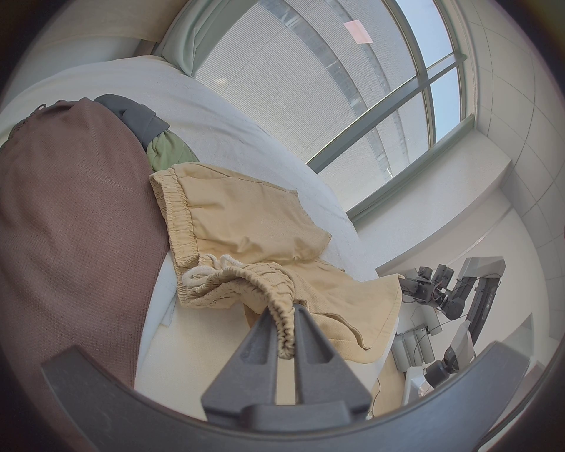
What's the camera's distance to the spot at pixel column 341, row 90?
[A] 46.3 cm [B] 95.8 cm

B

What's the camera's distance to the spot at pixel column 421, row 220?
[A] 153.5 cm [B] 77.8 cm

A

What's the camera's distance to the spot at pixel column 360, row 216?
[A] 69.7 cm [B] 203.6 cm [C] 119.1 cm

B

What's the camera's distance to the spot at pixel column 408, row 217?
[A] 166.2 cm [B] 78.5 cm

A

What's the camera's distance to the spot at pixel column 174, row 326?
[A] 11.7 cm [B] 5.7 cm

A

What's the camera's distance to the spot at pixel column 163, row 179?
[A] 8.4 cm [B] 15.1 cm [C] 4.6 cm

B

